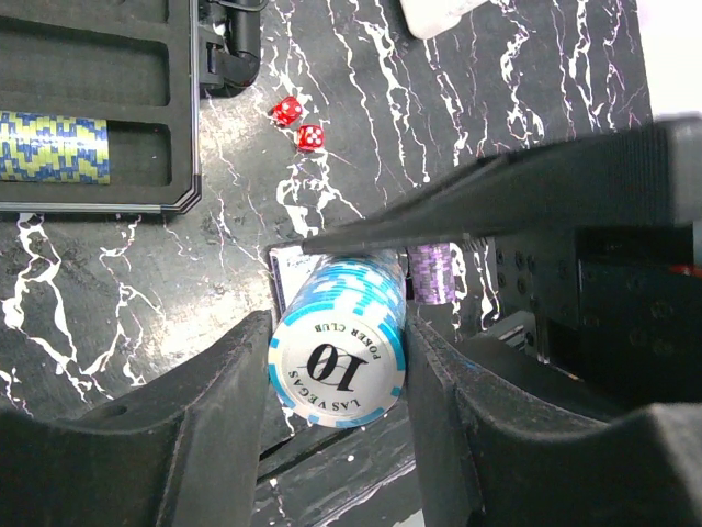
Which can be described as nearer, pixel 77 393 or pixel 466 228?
pixel 466 228

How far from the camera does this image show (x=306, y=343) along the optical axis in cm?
13.2

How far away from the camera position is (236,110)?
380mm

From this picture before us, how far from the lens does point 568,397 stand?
131 mm

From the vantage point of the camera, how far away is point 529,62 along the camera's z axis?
0.527 m

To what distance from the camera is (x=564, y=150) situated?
0.117 meters

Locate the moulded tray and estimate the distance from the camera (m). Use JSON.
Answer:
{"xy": [41, 67], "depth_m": 0.290}

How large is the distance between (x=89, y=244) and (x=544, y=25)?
51.7 cm

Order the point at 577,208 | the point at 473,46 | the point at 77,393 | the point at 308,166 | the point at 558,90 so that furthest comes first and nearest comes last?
the point at 558,90 > the point at 473,46 > the point at 308,166 > the point at 77,393 > the point at 577,208

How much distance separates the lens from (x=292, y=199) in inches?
16.03

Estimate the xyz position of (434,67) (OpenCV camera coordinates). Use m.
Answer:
(0.083, -0.192, 0.467)

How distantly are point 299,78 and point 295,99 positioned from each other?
3.2cm

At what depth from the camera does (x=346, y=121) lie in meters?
0.426

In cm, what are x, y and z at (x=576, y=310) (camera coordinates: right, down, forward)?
(7.3, 1.5, 15.3)

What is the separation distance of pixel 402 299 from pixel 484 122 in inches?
15.65

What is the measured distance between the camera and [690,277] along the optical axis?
0.111 metres

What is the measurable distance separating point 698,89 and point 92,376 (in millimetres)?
760

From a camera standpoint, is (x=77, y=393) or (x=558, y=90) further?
(x=558, y=90)

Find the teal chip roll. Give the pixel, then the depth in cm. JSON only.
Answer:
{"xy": [338, 334], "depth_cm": 13.1}
